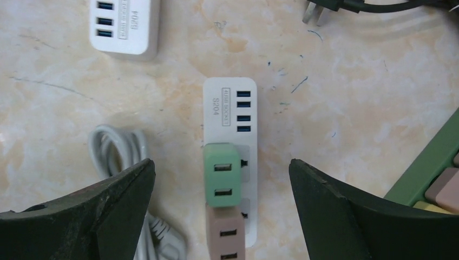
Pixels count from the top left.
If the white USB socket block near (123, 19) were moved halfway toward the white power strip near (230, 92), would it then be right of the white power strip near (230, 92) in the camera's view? no
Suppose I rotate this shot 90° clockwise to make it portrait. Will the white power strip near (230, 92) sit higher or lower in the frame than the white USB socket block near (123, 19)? lower
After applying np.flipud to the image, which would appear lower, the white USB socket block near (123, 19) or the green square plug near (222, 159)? the white USB socket block
